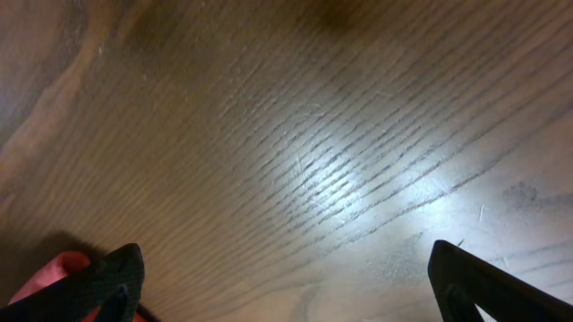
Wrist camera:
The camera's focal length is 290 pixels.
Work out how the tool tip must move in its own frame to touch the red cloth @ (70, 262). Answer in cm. Left by 15.6 cm, down by 8.4 cm and forward by 8.6 cm.
